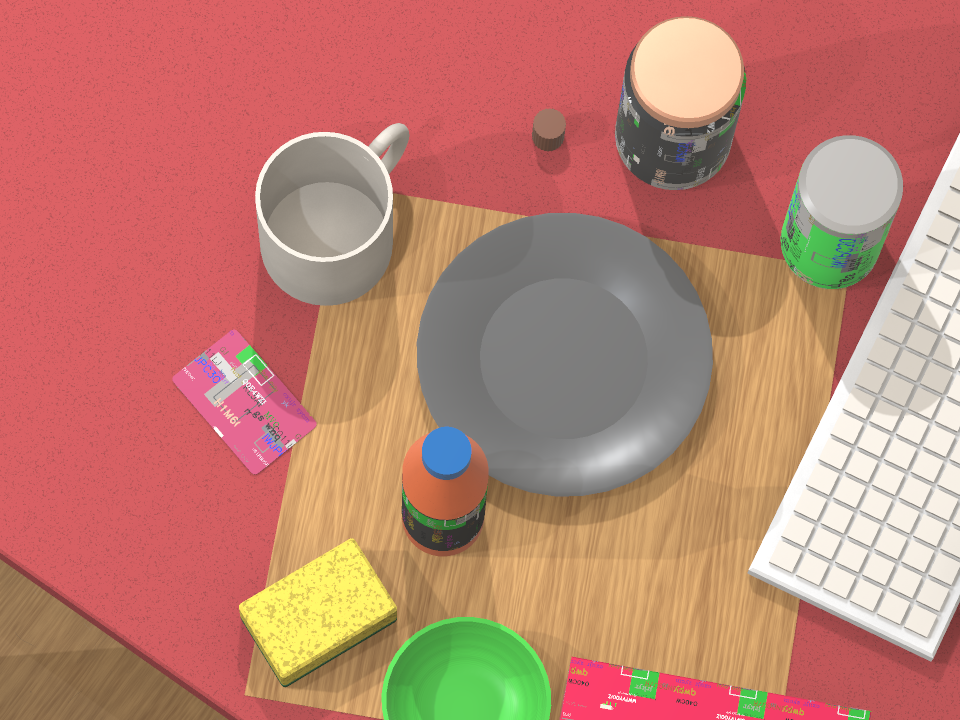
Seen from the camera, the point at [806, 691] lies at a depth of 2.35m.
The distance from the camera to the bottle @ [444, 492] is 2.25m.
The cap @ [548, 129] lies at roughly 2.43m from the camera.
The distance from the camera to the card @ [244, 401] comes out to 2.40m.
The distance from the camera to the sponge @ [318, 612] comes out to 2.32m.
